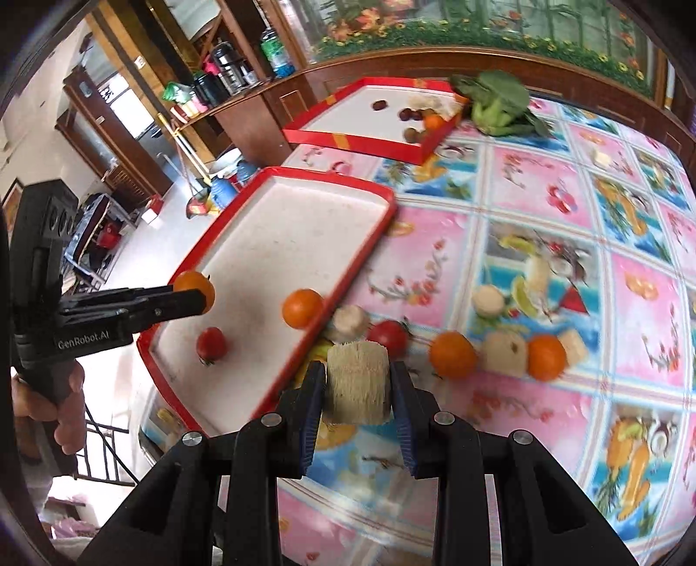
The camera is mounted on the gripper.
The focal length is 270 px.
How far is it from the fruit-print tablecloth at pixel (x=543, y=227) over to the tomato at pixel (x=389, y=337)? 7.8 in
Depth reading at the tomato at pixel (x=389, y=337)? 7.5 in
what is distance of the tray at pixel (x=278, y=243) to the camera 11.5 in
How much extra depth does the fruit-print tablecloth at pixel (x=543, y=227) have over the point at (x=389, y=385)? 4.2 in
